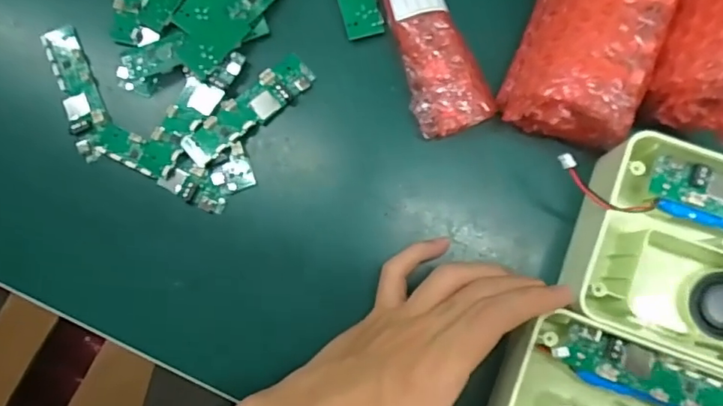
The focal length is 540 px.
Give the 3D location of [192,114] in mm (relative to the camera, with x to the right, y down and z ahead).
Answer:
(-106, -55, 337)

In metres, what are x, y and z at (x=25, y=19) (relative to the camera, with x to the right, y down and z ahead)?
(-0.613, -0.334, 0.975)

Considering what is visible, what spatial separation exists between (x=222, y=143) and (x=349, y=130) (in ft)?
0.265

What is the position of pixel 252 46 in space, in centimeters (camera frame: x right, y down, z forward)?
(-7.1, -10.3, 34.9)

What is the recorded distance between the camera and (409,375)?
0.835 feet

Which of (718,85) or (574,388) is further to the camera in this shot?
(574,388)

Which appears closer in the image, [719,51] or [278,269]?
[719,51]

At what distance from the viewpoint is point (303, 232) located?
13.35 inches

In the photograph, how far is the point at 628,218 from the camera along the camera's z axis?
325mm

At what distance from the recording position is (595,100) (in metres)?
0.275

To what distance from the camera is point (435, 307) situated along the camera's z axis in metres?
0.280

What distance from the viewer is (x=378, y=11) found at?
0.341 metres

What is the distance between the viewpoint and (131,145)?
34.1 cm

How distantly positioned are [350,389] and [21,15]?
3.333 feet

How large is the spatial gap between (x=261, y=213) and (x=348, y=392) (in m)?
0.127

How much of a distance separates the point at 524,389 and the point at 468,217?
0.354 feet

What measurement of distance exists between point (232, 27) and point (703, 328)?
0.333 meters

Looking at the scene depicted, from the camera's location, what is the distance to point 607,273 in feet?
1.049

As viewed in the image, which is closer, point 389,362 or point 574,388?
point 389,362

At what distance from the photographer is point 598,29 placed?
0.931ft

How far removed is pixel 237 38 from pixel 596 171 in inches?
9.41
